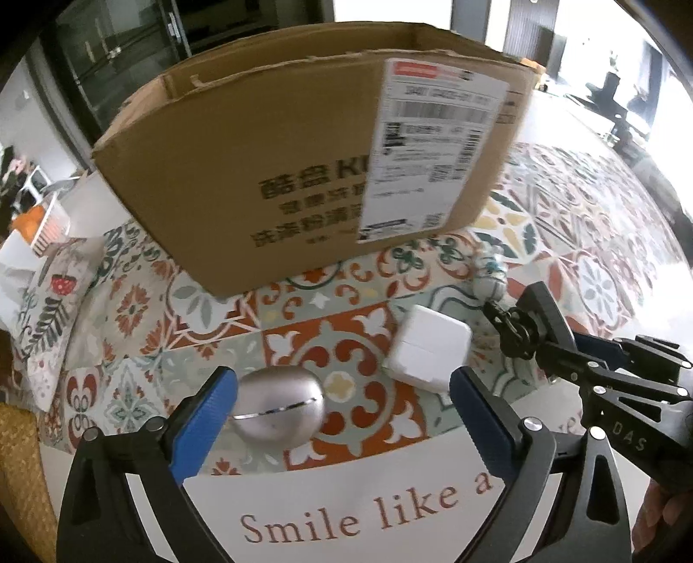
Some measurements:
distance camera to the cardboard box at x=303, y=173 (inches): 4.7
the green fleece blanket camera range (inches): no green fleece blanket in view
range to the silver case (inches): 5.5
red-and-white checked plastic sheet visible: no
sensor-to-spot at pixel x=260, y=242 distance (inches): 6.0
